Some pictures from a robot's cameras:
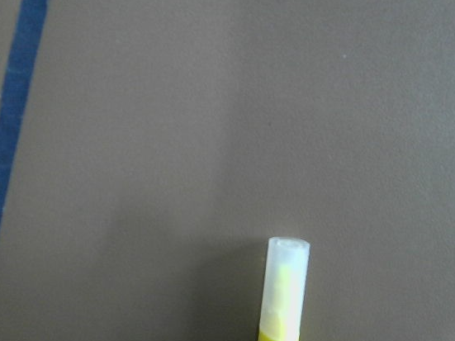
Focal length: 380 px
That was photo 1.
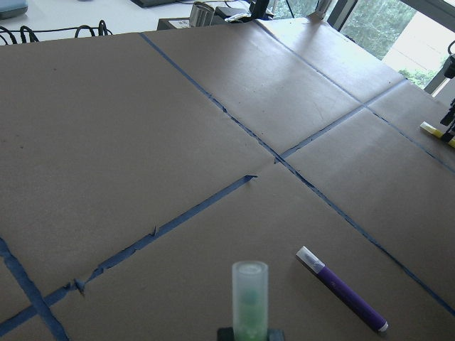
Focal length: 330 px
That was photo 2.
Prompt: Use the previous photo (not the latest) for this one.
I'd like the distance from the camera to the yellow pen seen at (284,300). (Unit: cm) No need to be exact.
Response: 14

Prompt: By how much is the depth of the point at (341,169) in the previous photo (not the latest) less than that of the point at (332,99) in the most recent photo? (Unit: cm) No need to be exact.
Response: 64

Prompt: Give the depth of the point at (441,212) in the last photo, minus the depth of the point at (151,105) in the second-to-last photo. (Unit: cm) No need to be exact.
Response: 48

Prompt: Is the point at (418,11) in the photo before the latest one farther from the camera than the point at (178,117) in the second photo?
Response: no

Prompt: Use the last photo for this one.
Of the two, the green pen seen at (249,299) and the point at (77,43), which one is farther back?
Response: point at (77,43)

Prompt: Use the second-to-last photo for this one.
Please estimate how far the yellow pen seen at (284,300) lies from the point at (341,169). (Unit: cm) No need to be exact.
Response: 5

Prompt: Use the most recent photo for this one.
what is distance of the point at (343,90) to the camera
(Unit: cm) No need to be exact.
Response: 85

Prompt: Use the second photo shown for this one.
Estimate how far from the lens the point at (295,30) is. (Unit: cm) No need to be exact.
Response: 104

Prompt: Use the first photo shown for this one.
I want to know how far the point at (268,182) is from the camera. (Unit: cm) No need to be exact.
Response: 15

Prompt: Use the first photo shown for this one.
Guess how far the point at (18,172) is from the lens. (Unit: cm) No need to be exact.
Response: 15

